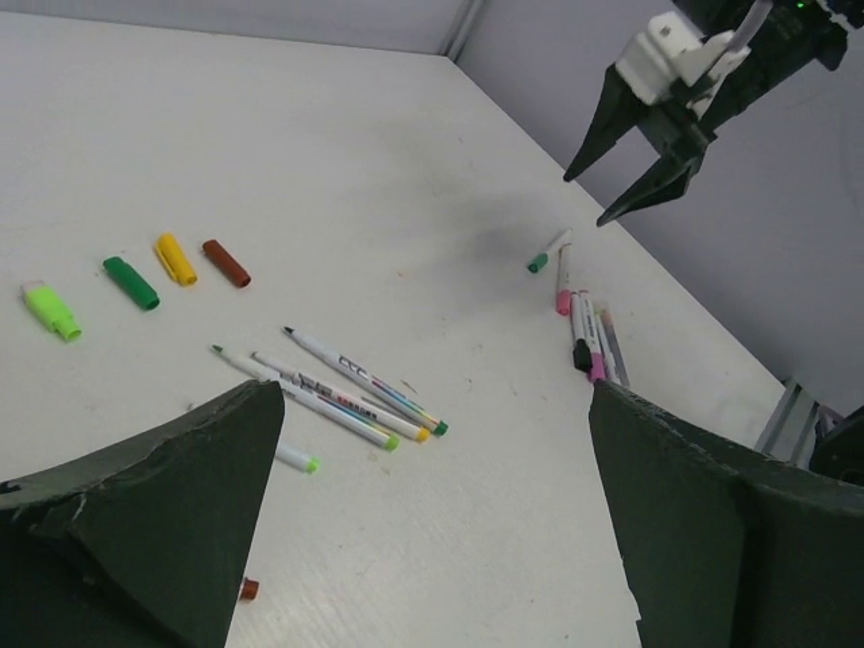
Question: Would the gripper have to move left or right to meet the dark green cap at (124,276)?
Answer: Left

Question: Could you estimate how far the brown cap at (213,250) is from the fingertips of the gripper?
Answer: 11.4 inches

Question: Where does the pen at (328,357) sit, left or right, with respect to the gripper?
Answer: Left

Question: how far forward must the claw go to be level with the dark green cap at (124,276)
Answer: 6.2 inches

